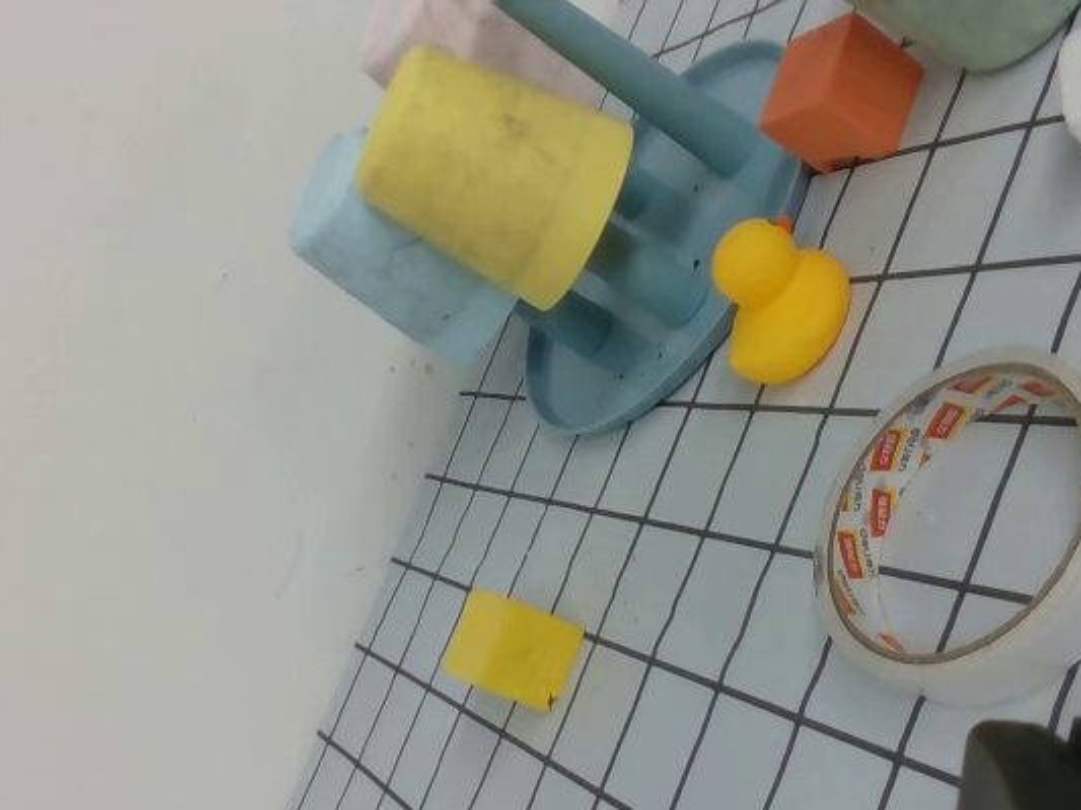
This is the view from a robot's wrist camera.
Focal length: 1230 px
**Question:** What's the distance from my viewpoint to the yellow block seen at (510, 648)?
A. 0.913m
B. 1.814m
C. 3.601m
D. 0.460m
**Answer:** D. 0.460m

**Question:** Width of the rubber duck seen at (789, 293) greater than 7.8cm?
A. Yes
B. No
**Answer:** B. No

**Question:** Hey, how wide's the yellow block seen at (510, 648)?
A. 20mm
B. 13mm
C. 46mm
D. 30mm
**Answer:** C. 46mm

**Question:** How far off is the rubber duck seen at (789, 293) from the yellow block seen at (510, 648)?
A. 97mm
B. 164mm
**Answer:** B. 164mm

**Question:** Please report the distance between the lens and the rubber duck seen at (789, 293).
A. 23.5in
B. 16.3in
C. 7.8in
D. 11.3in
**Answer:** B. 16.3in

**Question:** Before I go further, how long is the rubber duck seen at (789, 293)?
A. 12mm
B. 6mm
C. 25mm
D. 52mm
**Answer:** D. 52mm

